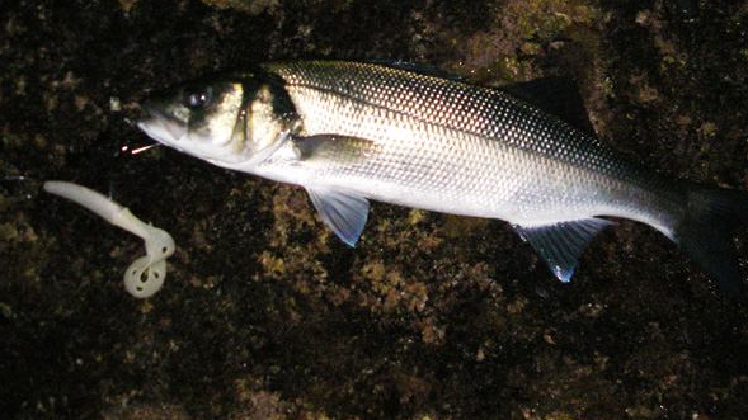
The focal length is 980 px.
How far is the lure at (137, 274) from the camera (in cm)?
74.0
